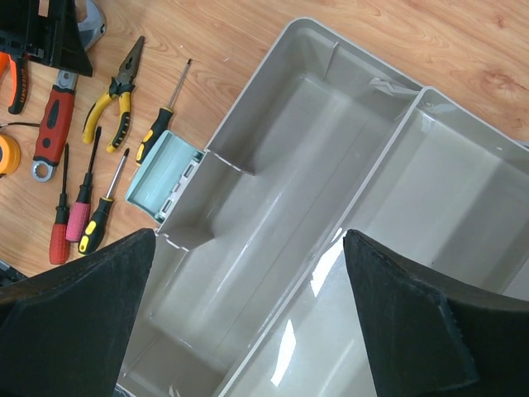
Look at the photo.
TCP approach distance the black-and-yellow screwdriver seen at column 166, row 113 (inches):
11
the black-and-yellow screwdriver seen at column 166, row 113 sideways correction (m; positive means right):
-0.12
